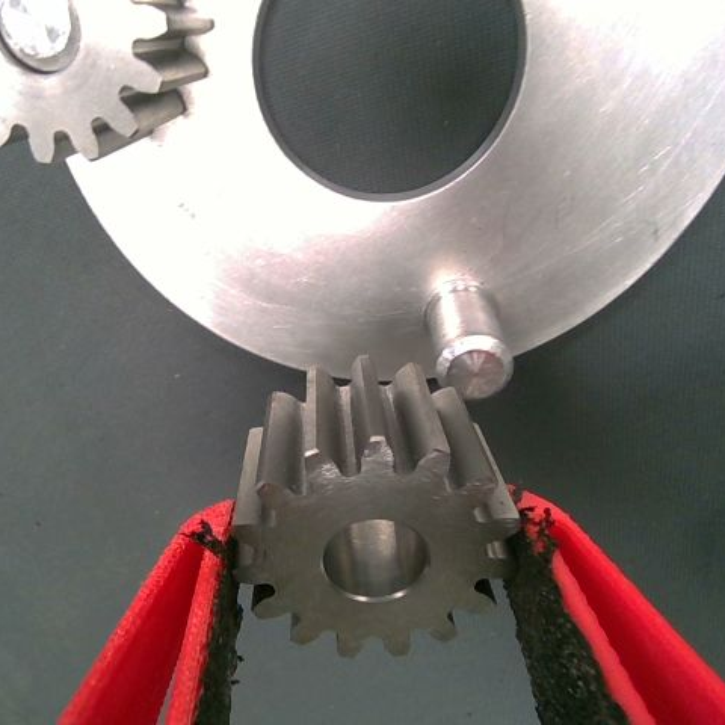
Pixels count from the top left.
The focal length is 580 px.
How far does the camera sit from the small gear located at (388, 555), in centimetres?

The camera is 8.9 centimetres from the small gear located at (388, 555).

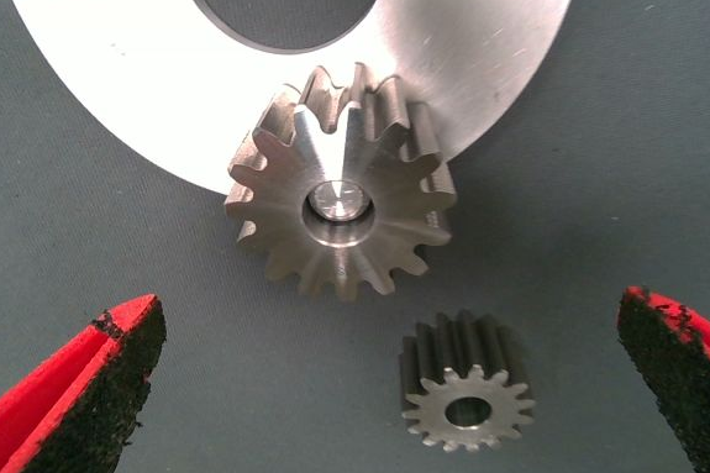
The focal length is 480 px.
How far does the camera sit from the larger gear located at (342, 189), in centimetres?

The camera is 10.8 centimetres from the larger gear located at (342, 189).

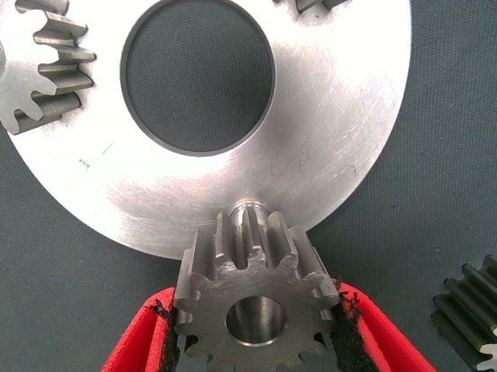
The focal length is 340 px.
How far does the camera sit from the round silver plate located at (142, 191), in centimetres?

The camera is 12.4 centimetres from the round silver plate located at (142, 191).

